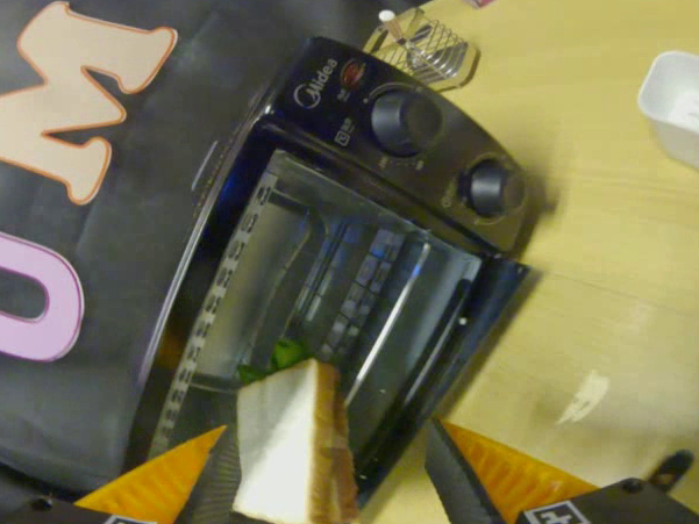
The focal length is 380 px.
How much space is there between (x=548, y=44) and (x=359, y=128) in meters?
0.307

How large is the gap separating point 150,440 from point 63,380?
590 mm

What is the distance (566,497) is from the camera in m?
0.072

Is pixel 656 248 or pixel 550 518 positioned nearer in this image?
pixel 550 518

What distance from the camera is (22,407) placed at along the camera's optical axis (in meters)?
0.488

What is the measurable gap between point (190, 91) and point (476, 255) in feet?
1.790

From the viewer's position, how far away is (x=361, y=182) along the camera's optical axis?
17.2cm

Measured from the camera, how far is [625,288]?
177mm

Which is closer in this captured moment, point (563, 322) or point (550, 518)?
point (550, 518)

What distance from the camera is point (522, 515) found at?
6.4cm

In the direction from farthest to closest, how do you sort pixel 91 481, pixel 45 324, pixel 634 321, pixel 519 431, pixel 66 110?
1. pixel 91 481
2. pixel 45 324
3. pixel 66 110
4. pixel 519 431
5. pixel 634 321

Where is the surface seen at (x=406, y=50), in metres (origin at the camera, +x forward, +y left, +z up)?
(0.335, -0.061, 0.252)

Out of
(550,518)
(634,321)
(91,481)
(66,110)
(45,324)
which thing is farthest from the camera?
(91,481)

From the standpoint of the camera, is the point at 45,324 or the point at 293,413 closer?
the point at 293,413

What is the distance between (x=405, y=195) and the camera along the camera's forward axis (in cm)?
18.1

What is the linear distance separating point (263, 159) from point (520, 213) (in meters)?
0.163

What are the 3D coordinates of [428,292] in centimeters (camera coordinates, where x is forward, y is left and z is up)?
(23.7, -5.0, -2.2)

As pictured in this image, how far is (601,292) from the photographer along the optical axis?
189mm

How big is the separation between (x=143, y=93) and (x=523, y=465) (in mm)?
671

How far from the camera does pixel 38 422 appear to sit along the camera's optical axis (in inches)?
20.01

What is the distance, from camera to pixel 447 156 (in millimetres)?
183

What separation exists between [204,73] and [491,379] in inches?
24.74

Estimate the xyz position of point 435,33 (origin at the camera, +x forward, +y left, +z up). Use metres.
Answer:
(0.342, -0.098, 0.292)
